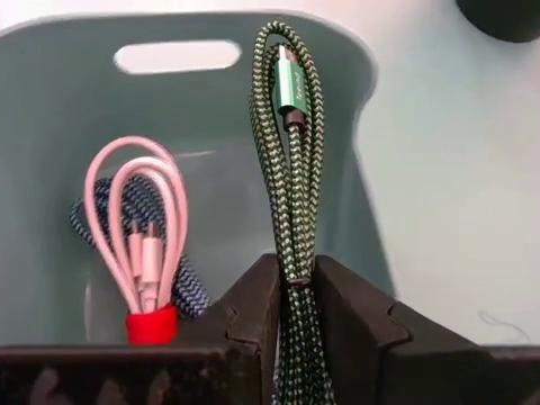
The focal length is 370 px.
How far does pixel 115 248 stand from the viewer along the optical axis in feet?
0.50

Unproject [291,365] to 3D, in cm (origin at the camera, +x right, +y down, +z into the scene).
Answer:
(0.5, 4.0, 8.9)

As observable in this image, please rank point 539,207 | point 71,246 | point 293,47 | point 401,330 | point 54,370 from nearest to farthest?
point 54,370 < point 401,330 < point 293,47 < point 71,246 < point 539,207

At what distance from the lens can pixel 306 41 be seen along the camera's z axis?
14.9cm

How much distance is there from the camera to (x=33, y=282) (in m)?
0.14

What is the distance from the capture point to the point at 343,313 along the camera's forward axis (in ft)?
0.25

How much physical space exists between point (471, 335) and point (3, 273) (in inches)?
9.36

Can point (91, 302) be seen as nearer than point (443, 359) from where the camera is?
No

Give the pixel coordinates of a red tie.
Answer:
(151, 326)

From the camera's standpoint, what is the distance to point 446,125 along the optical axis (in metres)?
0.26

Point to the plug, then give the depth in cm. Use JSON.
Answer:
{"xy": [284, 78], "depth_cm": 10.9}

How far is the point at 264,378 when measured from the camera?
0.06 meters

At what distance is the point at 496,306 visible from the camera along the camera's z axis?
225 millimetres

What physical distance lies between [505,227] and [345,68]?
17.4 cm

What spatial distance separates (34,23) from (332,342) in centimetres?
13.6

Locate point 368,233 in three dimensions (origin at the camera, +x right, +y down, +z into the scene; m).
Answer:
(0.043, 0.014, 0.159)

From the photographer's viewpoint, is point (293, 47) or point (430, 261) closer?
point (293, 47)

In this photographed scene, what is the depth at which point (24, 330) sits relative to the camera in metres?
0.13

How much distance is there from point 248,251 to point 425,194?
12.7 centimetres
